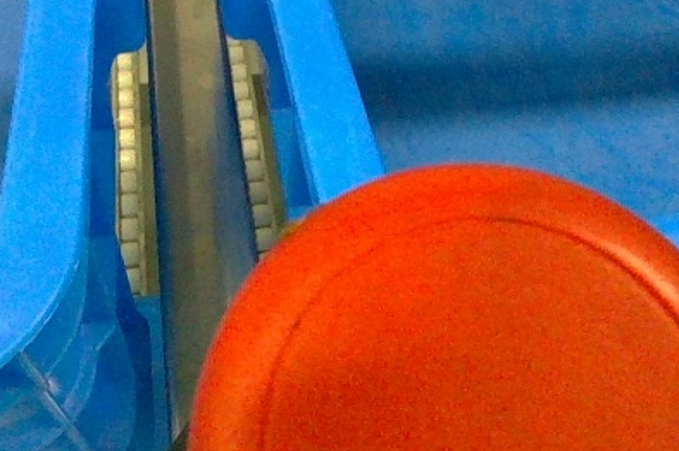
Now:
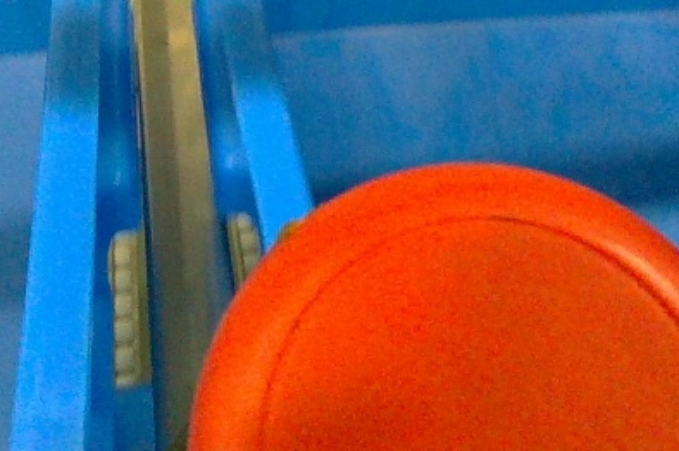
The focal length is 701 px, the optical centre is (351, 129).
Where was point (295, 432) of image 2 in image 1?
on the gripper
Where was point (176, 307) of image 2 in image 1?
[182, 172]
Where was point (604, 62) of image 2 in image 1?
out of view
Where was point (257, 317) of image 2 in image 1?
on the gripper
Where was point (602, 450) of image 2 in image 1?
on the gripper
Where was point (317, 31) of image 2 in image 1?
out of view
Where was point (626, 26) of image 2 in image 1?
out of view
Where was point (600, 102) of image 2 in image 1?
out of view
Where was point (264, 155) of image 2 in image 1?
out of view
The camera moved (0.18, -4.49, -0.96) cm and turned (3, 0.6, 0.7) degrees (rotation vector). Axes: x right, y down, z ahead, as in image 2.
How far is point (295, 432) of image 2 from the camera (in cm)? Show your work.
Match in image 1: it moves with the camera, so can't triangulate
Depth by eye ~ 6.5 cm
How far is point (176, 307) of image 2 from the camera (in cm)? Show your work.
Match in image 1: (182, 172)
Lens distortion: small
Corrected for the turn = (182, 172) rotated by (-3, -0.6, -0.7) degrees = (174, 211)
Shift in y = 211 - 307 = -96 px
Pixels from centre = 211 - 129 = 82 px
Depth = (focal length * move down - pixels from centre * move ahead) / shift = (701 * (-4.49) - 82 * (-0.96)) / (-96) = (-3147.49 - (-78.72)) / (-96) = -3068.77 / (-96) = 32.0 cm
